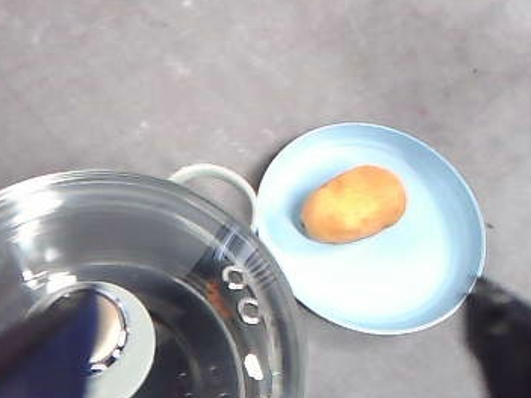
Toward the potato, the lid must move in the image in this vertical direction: up.
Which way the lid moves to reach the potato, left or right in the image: right.
